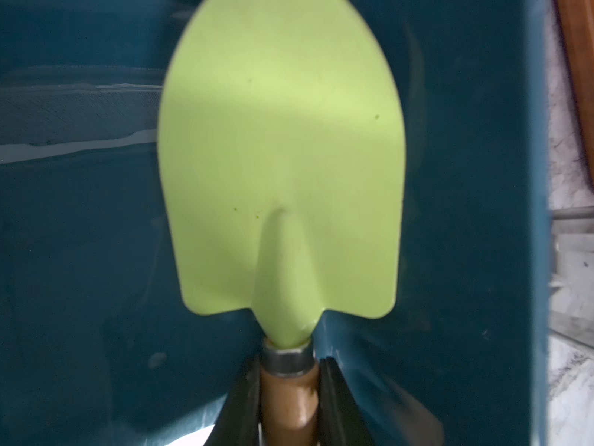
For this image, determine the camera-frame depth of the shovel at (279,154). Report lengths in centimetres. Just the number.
7.0
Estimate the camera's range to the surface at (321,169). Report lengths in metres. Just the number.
0.071
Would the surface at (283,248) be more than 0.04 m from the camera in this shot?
Yep.
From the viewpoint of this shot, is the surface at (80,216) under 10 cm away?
Yep.
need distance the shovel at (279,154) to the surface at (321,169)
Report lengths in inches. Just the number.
0.5
